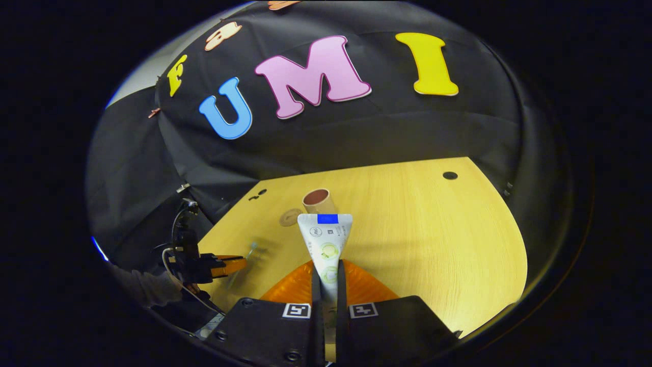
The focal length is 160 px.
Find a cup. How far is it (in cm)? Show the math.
Location: (316, 208)
Edges: (305, 209), (331, 199)
Size in pixels = √((331 - 305)² + (209 - 199)²) = 28 px
Actual size ≈ 6.8 cm
Distance = focal length · actual size / size in pixels = 160 · 6.8 / 28 = 38.9 cm
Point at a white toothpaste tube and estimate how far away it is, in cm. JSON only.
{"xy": [324, 228], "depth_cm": 13.6}
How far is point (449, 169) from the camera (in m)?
0.465
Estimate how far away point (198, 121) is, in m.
0.592
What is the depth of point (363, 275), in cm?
10.7
